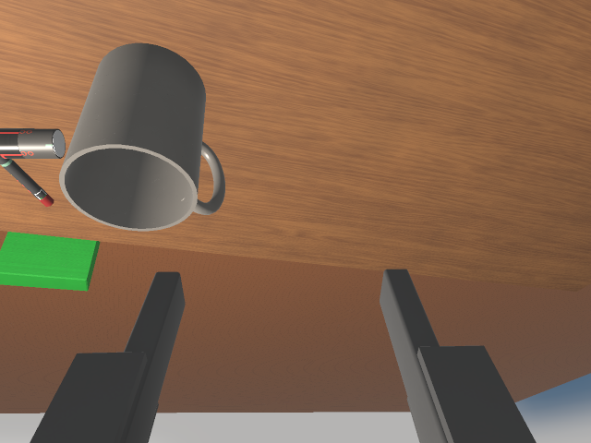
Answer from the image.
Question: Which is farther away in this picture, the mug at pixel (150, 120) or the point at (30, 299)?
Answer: point at (30, 299)

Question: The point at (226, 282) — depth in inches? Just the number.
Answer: 90.0

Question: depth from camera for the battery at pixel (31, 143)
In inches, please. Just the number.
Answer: 13.9

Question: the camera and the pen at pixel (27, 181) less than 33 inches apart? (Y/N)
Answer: Y

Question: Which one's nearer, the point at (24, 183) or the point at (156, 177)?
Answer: point at (156, 177)

